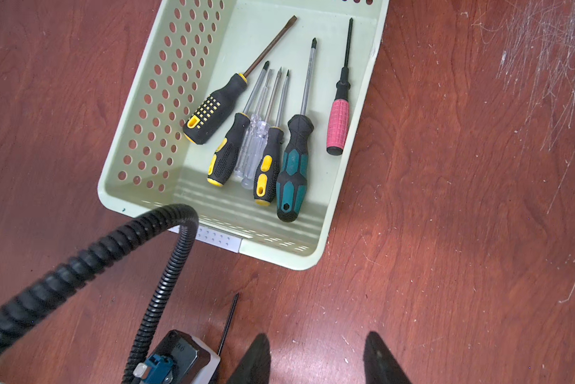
Query: sideways offset the black-and-yellow screwdriver near <215, 109> vs gripper
Result: 127 millimetres to the left.
Query: Would the hand remain short of the black-and-yellow screwdriver near <215, 109> following a 100 millimetres forward move along its axis? Reply YES or NO.
Result: YES.
Query: The green screwdriver near <291, 183> is on the left or the right of the end effector?
Result: Left.
Query: How far must I push the gripper forward so the fingertips line up with the green screwdriver near <291, 183>?
Result: 172 millimetres.
Query: For the gripper to line up with the black-and-yellow screwdriver near <215, 109>, what vertical move in the gripper's frame is needed?
Result: 63 millimetres up.
